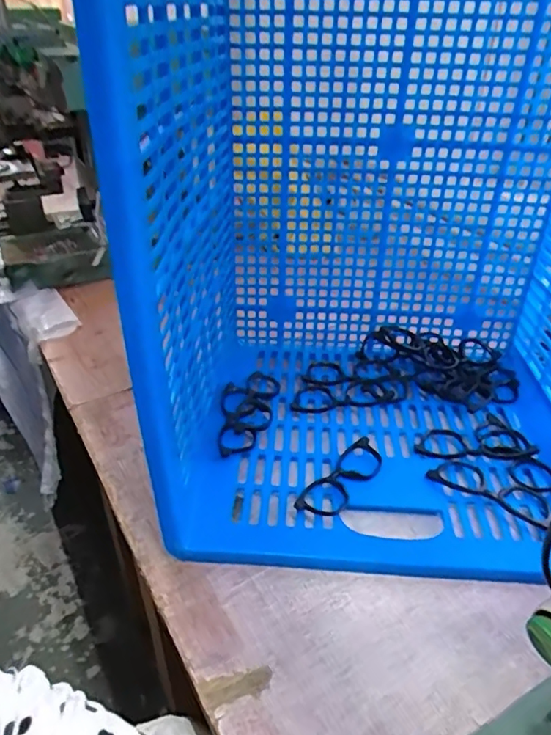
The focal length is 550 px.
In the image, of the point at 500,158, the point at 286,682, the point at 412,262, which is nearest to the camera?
the point at 286,682

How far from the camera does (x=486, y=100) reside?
66.0 cm

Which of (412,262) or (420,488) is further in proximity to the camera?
(412,262)

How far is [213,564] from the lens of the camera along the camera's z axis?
553mm

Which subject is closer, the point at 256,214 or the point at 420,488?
the point at 420,488

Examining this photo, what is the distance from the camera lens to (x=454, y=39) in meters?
0.629

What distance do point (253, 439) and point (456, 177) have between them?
1.397 feet

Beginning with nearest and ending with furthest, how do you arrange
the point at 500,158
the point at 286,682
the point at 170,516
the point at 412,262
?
the point at 286,682 < the point at 170,516 < the point at 500,158 < the point at 412,262

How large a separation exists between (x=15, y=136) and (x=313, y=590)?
945 mm

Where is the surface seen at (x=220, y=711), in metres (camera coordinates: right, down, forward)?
(-0.045, 0.278, 0.445)

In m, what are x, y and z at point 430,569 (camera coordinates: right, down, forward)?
(0.156, 0.203, 0.552)

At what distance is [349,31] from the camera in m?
0.623

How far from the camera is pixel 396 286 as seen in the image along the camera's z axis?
0.796 metres

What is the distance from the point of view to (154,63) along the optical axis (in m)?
0.398

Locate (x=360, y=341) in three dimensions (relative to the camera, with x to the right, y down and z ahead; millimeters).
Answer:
(130, -40, 841)

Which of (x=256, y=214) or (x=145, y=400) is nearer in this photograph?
(x=145, y=400)

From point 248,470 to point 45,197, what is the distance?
802 millimetres

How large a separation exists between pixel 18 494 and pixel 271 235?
1.210m

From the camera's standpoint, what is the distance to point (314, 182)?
720 mm

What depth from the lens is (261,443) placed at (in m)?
0.681

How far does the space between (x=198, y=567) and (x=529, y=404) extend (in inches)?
19.27

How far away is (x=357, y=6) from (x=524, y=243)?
36.8cm

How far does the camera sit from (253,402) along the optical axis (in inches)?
28.71
